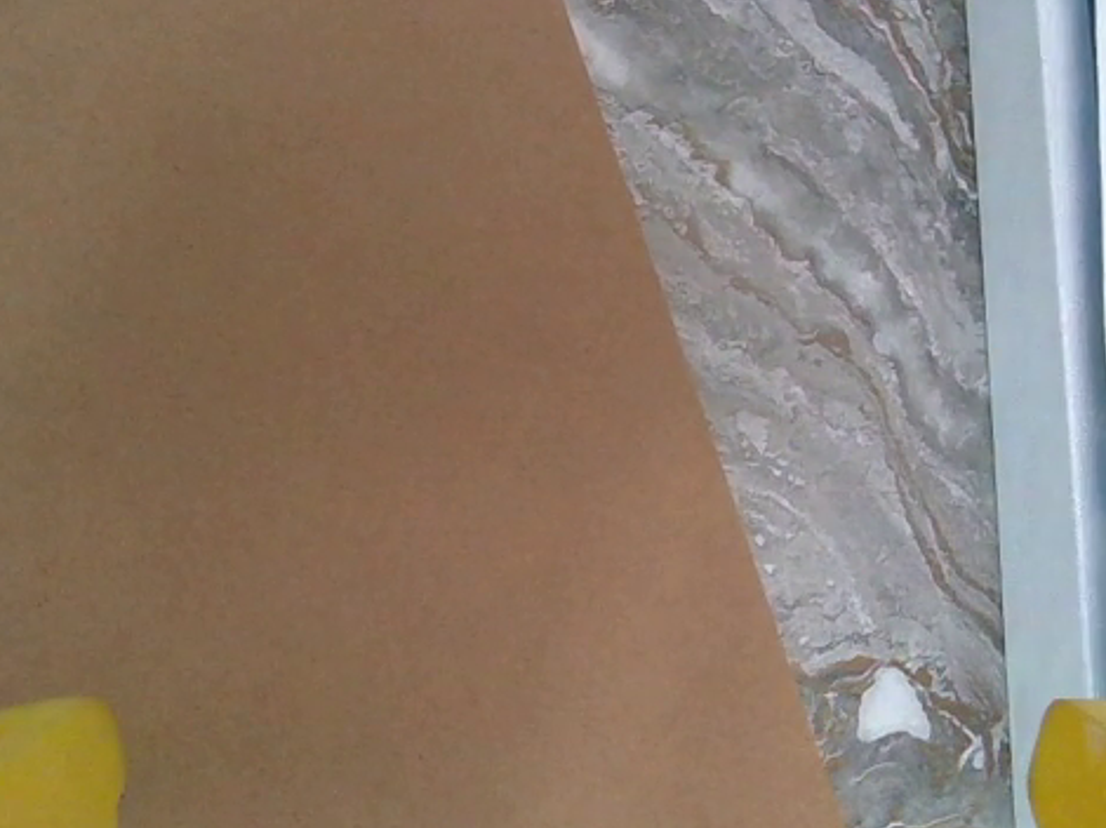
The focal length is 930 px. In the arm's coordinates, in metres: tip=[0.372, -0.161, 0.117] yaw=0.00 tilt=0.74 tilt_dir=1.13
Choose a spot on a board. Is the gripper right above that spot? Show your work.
Board: pixel (222, 311)
Going straight down, the gripper lands at: (397, 678)
Error right in the image ≈ -0.038 m
Error up in the image ≈ 0.071 m
Image right, in the arm's axes = (cos(yaw), sin(yaw)) = (cos(0.00), sin(0.00)) = (1.000, 0.000)
Image up, in the arm's axes = (-sin(yaw), cos(yaw)) = (0.000, 1.000)
Move = error right · image right + error up · image up = -0.038 · (1.000, 0.000) + 0.071 · (0.000, 1.000) = (-0.038, 0.071) m
Goal = tip + move = (0.372, -0.161) + (-0.038, 0.071) = (0.334, -0.090) m
Length of the move = √((-0.038)² + 0.071²) = 0.081 m
Lined up (within 0.02 m)? 0.081 ≥ 0.02, so no
